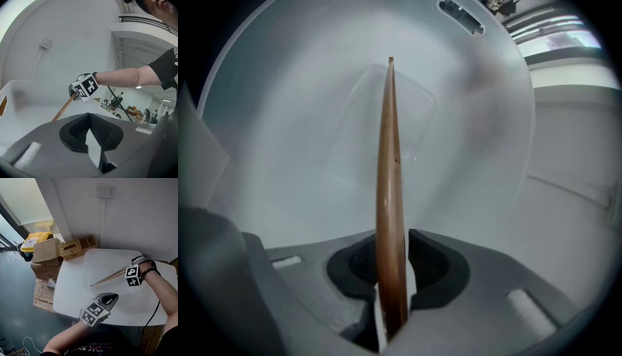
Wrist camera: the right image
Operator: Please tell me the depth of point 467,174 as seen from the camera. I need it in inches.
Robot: It's 11.6 in away.
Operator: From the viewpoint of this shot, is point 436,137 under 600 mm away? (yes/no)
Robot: Yes.
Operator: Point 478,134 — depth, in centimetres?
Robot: Somewhere near 27.0 cm.
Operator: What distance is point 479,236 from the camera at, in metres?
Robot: 0.246 m or so.
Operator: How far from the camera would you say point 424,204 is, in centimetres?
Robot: That's 32.7 cm.
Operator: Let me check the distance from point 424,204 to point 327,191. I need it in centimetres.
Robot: Just about 28.9 cm.
